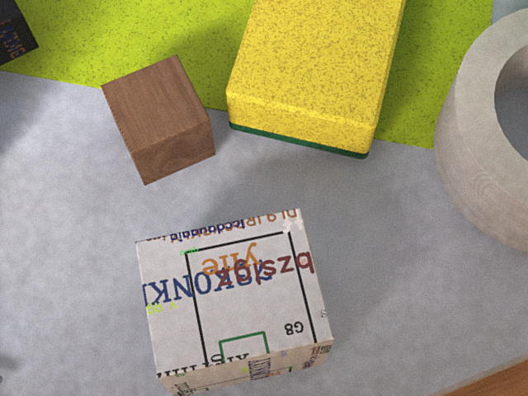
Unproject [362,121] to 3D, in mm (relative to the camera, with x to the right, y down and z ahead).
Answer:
(46, -35, 350)

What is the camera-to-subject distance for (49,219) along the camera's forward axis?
0.373 metres

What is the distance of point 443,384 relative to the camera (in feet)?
1.122

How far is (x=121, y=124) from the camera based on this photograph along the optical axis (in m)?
0.347

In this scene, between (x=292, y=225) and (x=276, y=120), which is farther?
(x=276, y=120)

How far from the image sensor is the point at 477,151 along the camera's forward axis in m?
0.331

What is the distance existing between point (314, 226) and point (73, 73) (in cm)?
15.3

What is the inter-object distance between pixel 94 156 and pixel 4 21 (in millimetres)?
80

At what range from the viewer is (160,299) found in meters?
0.295

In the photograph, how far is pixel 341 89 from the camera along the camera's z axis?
356 mm

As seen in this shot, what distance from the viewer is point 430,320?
1.158 feet

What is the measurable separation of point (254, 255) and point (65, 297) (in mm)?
109

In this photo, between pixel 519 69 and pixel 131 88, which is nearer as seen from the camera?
pixel 131 88

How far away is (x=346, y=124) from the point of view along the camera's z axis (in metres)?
0.352

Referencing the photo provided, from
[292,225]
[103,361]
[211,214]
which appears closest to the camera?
[292,225]

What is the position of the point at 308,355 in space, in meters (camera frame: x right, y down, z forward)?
(0.019, 0.065, 0.312)

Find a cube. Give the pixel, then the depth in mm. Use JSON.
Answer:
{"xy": [160, 119], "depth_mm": 348}

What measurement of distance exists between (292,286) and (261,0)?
155 millimetres
